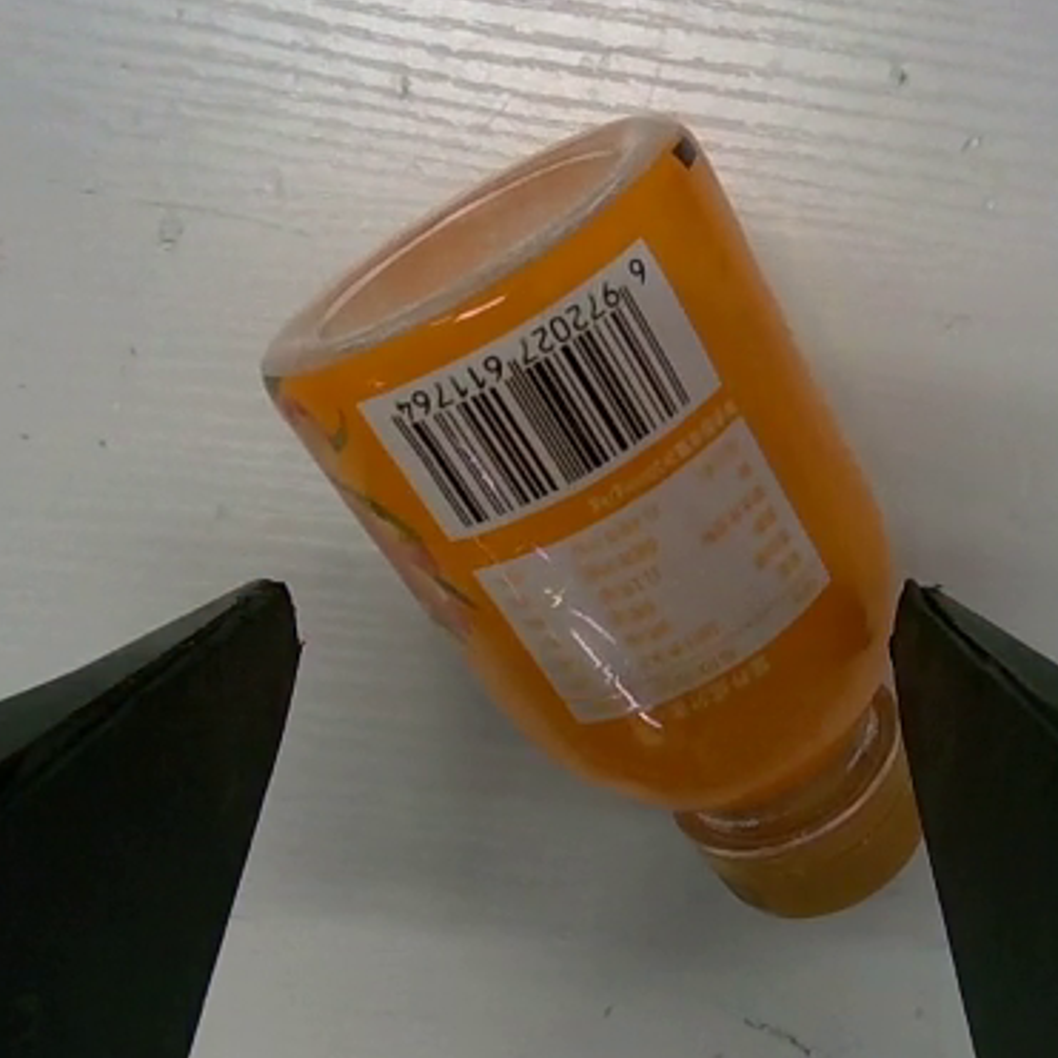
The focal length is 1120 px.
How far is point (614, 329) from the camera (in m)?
0.12
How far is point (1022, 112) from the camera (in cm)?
18.4
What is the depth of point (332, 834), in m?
0.21
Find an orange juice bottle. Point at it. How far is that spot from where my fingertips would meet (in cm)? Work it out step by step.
Where the fingertips would meet: at (592, 609), depth ≈ 14.9 cm
Orange juice bottle: at (560, 403), depth ≈ 12.3 cm
Ahead = object depth − fingertip depth = 12.3 − 14.9 = -2.6 cm
Right of the fingertips ≈ -0.2 cm
Down from the fingertips ≈ -2.5 cm
Total distance = √(ahead² + right² + down²) = √((-2.6)² + (-0.2)² + (-2.5)²) = 3.6 cm
